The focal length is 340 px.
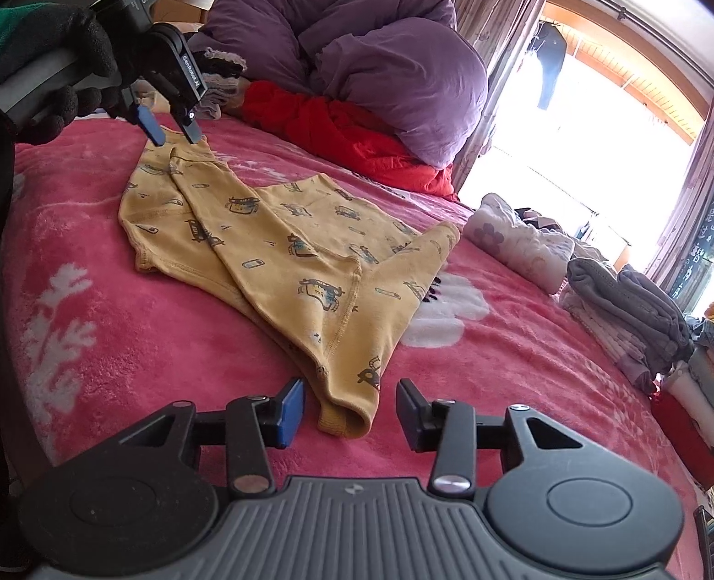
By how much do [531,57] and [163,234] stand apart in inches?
121.00

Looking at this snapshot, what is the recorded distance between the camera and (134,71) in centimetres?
17.7

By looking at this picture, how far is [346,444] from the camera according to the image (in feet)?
0.484

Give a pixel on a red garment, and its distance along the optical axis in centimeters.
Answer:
[338,123], 68.4 centimeters

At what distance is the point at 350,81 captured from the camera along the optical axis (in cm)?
66.6

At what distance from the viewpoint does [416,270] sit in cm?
30.4

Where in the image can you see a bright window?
[585,146]

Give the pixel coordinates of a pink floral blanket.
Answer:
(127, 325)

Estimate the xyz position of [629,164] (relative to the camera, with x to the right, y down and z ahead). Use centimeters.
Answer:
(260.4, -123.2, 232.1)

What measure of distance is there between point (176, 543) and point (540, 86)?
3.155m

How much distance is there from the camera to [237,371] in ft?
0.502

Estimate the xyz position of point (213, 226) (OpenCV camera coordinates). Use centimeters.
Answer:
(-11.0, -5.0, 24.3)

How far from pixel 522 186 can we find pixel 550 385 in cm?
329.4

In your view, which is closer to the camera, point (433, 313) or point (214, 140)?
point (433, 313)

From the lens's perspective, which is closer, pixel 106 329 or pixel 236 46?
pixel 106 329

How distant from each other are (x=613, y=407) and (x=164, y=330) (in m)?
0.418

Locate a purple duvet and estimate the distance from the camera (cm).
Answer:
(379, 64), 61.7 cm

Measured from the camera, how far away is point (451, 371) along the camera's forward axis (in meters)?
0.225

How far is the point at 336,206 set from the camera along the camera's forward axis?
0.401 metres

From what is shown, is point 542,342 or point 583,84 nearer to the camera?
point 542,342

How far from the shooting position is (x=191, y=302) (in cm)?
17.6
